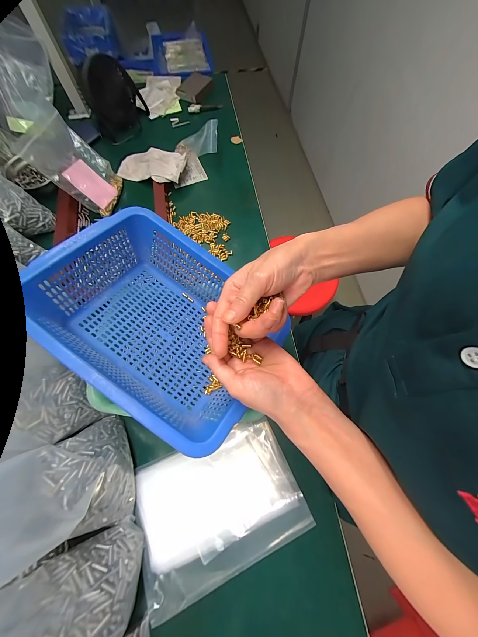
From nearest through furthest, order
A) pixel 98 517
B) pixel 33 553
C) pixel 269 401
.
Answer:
pixel 269 401 → pixel 33 553 → pixel 98 517

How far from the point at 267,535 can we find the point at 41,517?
11.59 inches

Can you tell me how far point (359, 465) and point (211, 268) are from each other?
299 millimetres

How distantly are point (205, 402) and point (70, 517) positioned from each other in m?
0.19

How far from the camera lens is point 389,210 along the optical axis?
0.903 feet

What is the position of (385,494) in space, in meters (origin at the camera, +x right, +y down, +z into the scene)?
(0.113, 0.136, 0.183)

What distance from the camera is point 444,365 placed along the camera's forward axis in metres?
0.13

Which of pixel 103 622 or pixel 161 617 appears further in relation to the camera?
pixel 161 617

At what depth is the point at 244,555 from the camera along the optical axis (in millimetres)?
349

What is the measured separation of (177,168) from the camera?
22.98 inches

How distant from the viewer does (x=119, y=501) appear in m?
0.34

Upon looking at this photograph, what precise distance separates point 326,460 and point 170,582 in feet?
1.11

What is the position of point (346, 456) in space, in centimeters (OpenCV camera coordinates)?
(8.9, 11.5, 19.8)

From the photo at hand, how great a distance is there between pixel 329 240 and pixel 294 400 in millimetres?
167

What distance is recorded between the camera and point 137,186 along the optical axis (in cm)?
62.1

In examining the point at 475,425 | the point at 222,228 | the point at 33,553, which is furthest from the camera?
the point at 222,228

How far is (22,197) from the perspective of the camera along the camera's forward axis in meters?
0.50

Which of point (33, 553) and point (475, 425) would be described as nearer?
point (475, 425)

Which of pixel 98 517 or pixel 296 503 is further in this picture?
pixel 296 503

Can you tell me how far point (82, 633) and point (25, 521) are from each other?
14.6 cm

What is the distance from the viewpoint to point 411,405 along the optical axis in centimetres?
14.6

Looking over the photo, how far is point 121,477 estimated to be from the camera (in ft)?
1.12

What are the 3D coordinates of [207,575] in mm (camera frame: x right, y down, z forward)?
(-45, 367, 338)
